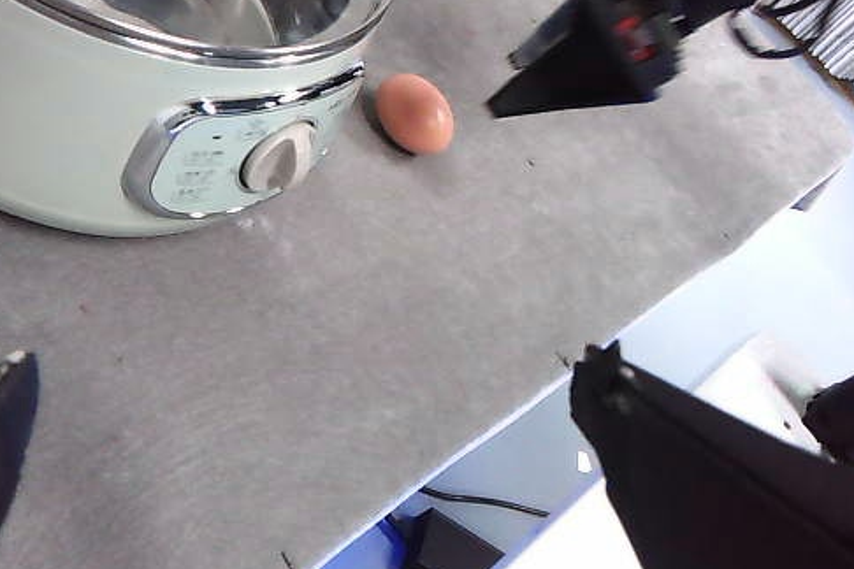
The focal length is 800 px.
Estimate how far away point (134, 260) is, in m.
0.387
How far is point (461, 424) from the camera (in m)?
0.415
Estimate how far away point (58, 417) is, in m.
0.328
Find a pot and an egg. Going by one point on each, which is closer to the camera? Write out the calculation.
Pot: pixel (71, 129), depth ≈ 29.9 cm
Egg: pixel (415, 113), depth ≈ 50.8 cm
Comparison: 29.9 < 50.8
Closer to the camera: pot
